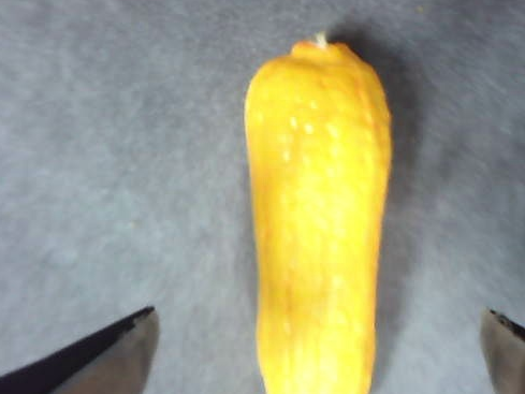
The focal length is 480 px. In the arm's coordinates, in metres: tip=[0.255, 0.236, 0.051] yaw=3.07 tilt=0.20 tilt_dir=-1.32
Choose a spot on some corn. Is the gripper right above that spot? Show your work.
Corn: at (318, 241)
Spot straight below the gripper: (328, 317)
Error right in the image ≈ -0.004 m
Error up in the image ≈ 0.022 m
Image right, in the arm's axes = (cos(yaw), sin(yaw)) = (cos(3.07), sin(3.07)) = (-0.997, 0.072)
Image up, in the arm's axes = (-sin(yaw), cos(yaw)) = (-0.072, -0.997)
Move = error right × image right + error up × image up = -0.004 × (-0.997, 0.072) + 0.022 × (-0.072, -0.997) = (0.002, -0.022) m
Target = tip + move = (0.255, 0.236) + (0.002, -0.022) = (0.257, 0.214) m
Distance to move = √(0.002² + (-0.022)²) = 0.022 m
Lined up (within 0.02 m)? 0.022 ≥ 0.02, so no
